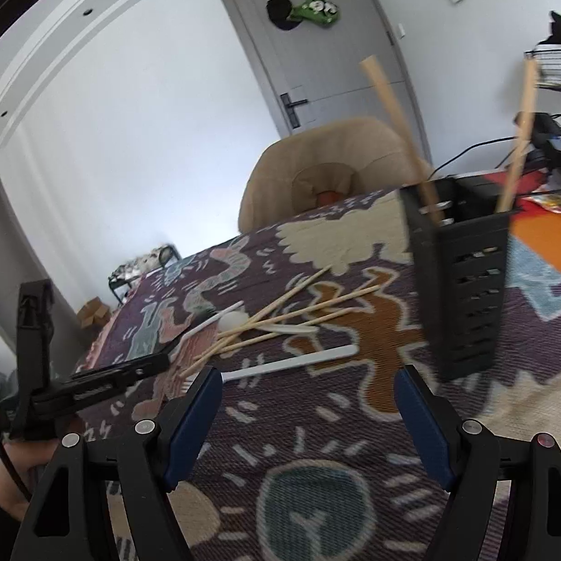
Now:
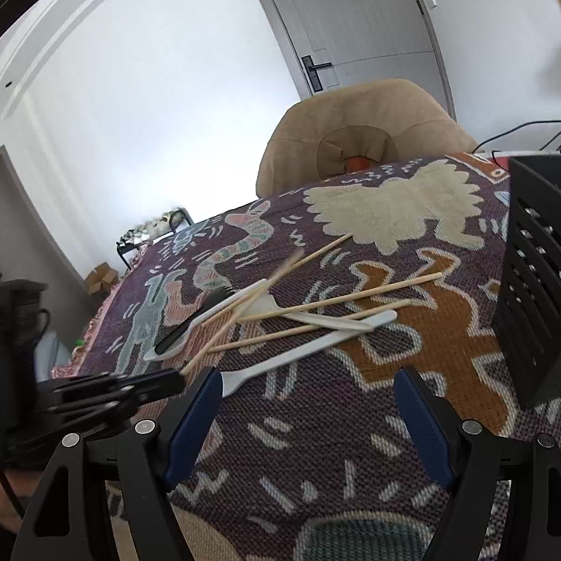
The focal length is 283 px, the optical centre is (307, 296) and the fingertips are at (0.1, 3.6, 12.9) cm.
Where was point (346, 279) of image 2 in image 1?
[304, 297]
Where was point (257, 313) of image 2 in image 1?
[235, 327]
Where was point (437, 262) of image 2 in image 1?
[378, 277]
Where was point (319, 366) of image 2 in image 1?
[280, 361]
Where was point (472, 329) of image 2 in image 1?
[401, 325]
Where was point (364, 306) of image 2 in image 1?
[316, 315]
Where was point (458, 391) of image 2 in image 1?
[385, 372]
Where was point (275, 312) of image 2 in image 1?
[249, 325]
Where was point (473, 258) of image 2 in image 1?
[409, 271]
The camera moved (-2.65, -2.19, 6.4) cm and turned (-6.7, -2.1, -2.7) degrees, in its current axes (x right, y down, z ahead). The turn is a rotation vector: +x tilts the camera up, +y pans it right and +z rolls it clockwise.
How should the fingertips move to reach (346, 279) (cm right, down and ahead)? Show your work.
Match in image 1: (304, 297)
Lens distortion: small
Corrected for the turn = (304, 297) rotated by (6.7, 2.1, 2.7) degrees = (315, 264)
Shift in x = 315 - 346 = -31 px
Pixels from centre = 315 - 307 = 8 px
Depth = (focal length * move right - pixels from centre * move ahead) / shift = (283 * (-2.65) - 8 * 6.4) / (-31) = (-749.95 - 51.2) / (-31) = -801.15 / (-31) = 25.8 cm
Right of the camera = (x - centre x) * depth / focal length = (346 - 307) * 25.8 / 283 = 3.6 cm
Down from the camera = (y - centre y) * depth / focal length = (279 - 296) * 25.8 / 283 = -1.5 cm
From the fingertips = (right, down, depth) - fingertips = (3.6, -1.5, 25.8) - (0.1, 3.6, 12.9) = (3.5, -5.1, 12.9) cm
Is that point where the fingertips would close? no
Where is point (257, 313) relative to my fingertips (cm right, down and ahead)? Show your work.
Match in image 1: (235, 327)
Lens distortion: small
Corrected for the turn = (235, 327) rotated by (6.7, 2.1, 2.7) degrees = (246, 291)
Shift in y = 291 - 313 = -22 px
Pixels from centre = 291 - 296 = -5 px
Depth = (focal length * move down - pixels from centre * move ahead) / shift = (283 * (-2.19) - (-5) * 6.4) / (-22) = (-619.77 - (-32)) / (-22) = -587.77 / (-22) = 26.7 cm
Right of the camera = (x - centre x) * depth / focal length = (257 - 307) * 26.7 / 283 = -4.7 cm
Down from the camera = (y - centre y) * depth / focal length = (313 - 296) * 26.7 / 283 = 1.6 cm
From the fingertips = (right, down, depth) - fingertips = (-4.7, 1.6, 26.7) - (0.1, 3.6, 12.9) = (-4.8, -2.0, 13.8) cm
Is that point where the fingertips would close? no
